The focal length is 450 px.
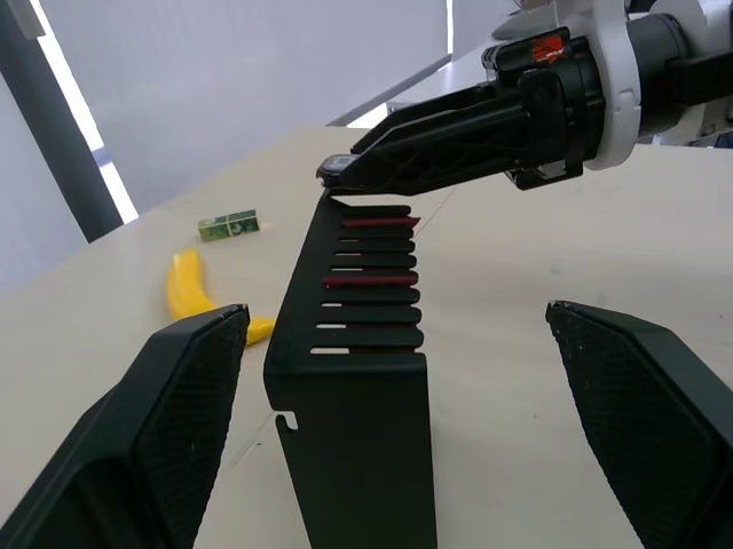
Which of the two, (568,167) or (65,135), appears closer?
(568,167)

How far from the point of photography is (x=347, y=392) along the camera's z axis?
126mm

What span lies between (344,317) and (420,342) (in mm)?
25

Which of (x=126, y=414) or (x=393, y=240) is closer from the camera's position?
(x=126, y=414)

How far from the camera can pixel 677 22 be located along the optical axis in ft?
0.542

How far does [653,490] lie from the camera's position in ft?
0.220

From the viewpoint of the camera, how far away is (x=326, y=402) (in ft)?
0.420

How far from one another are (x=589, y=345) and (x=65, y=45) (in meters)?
0.857

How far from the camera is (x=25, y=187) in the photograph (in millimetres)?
677

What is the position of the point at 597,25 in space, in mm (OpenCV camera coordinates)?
(90, -91, 157)

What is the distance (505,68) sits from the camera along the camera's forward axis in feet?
0.568

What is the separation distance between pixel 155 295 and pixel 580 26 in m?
0.433

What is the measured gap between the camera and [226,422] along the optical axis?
87 millimetres

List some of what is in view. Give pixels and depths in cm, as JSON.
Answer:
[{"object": "small green box", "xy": [228, 223], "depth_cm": 53.8}]

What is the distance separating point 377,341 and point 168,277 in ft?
1.207

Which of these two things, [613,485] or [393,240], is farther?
[393,240]

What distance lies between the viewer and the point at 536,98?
0.158 m

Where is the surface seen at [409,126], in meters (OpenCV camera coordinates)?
(0.022, -0.057, 0.169)
